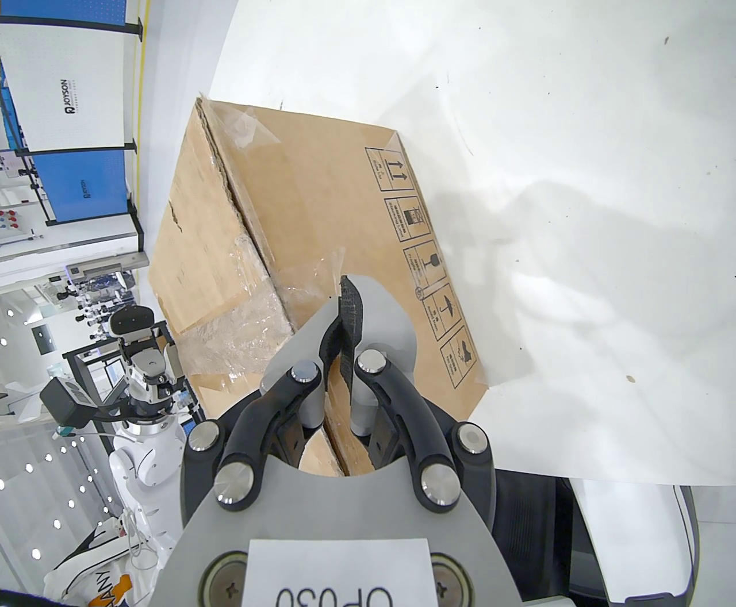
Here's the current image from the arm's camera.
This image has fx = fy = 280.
Looking at the point at (x=290, y=306) and the point at (x=578, y=366), what sits nearer the lens is the point at (x=290, y=306).
Looking at the point at (x=127, y=30) and the point at (x=326, y=83), the one further back is the point at (x=127, y=30).
Of the two, the point at (x=308, y=84) and the point at (x=368, y=93), the farther is the point at (x=308, y=84).
The camera is separated from the point at (x=443, y=323) by 0.217 meters.
Measured in 3D, the distance from the point at (x=443, y=323) to the point at (x=368, y=93) is 0.208 meters.
The 3D distance between the point at (x=290, y=306) and the point at (x=578, y=366) comes to 0.204 meters.
The segment joining the point at (x=127, y=30) and the point at (x=326, y=83) has a length of 3.179 meters.
